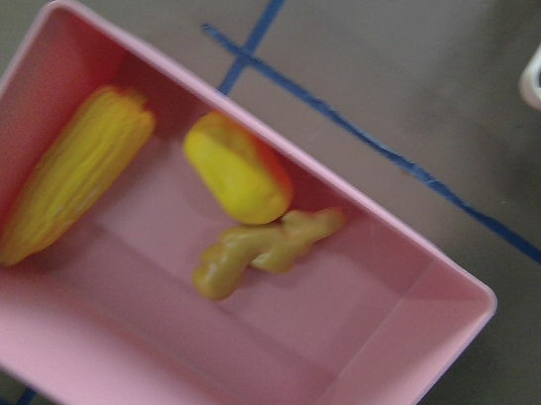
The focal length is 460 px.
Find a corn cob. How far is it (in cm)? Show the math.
Pixel: (111, 127)
Edges: (42, 156), (95, 199)
Size in the image = √((95 − 42)² + (199 − 156)²) = 68 px
Physical size ≈ 5.1 cm
Depth = focal length × physical size / size in the image = 460 × 5.1 / 68 = 34.5 cm
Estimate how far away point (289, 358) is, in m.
0.417
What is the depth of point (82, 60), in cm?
33.5
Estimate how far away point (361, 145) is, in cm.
39.8
